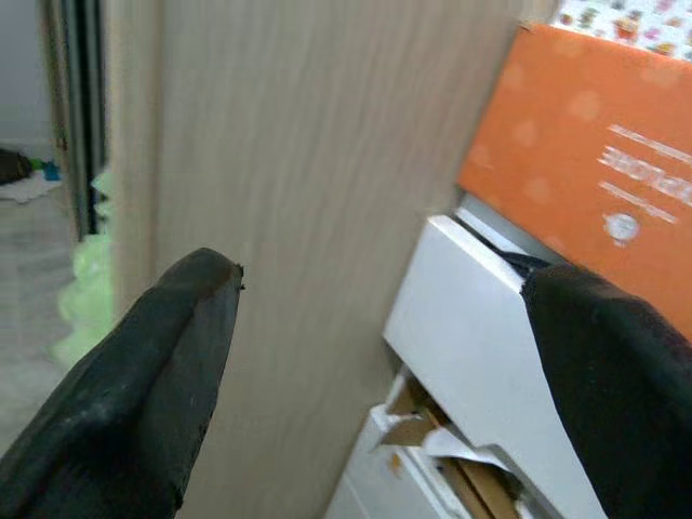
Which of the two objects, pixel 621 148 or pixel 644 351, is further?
pixel 621 148

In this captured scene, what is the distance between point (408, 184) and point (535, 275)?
0.902 ft

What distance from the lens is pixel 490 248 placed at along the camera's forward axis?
0.37 m

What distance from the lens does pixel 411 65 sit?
30.5 centimetres

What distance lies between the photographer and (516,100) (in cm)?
32.6

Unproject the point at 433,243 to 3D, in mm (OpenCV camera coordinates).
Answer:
(77, -9, 386)

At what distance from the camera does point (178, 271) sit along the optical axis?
8.0 cm

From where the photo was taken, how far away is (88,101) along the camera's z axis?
962 millimetres

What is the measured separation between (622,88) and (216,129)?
9.66 inches

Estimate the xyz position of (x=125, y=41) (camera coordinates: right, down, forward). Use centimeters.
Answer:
(-10.6, -10.3, 21.3)

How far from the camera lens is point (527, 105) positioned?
0.32m

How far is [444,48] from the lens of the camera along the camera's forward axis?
1.014 ft

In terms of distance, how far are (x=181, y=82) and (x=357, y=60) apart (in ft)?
0.37

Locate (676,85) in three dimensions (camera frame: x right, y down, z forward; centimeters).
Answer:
(18.4, -9.4, 24.6)

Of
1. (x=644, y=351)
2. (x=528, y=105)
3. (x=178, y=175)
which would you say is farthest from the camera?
(x=528, y=105)

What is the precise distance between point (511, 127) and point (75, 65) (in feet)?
3.12

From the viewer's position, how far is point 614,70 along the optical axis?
269 mm

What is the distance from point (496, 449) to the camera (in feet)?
1.15

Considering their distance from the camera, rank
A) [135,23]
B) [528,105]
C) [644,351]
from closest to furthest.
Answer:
[644,351] → [135,23] → [528,105]

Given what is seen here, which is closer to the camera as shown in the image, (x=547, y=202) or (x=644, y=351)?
(x=644, y=351)

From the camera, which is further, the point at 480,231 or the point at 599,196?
the point at 480,231

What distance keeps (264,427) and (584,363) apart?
445 mm

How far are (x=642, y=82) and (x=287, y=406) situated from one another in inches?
16.20
